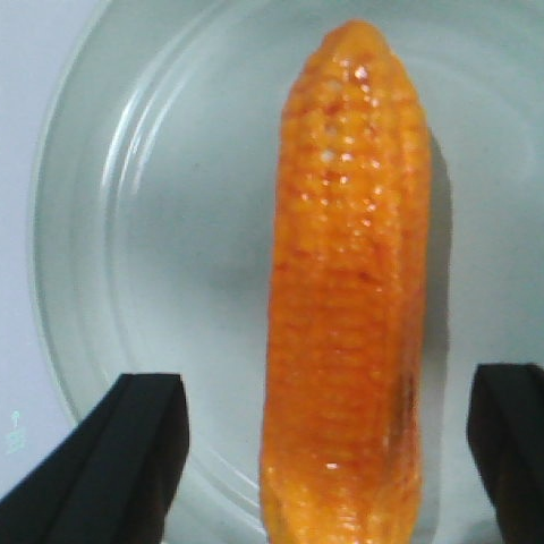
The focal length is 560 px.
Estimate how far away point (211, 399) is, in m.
0.18
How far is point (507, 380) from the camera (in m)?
0.10
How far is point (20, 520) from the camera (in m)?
0.07
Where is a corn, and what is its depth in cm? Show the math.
Location: (339, 450)
Opposite edges: (271, 280), (424, 285)
Apparent size = sqrt((424 - 271)**2 + (285 - 280)**2) = 153 px
Physical size ~ 3.6 cm
Depth = focal length * physical size / apparent size = 560 * 3.6 / 153 = 13.2 cm
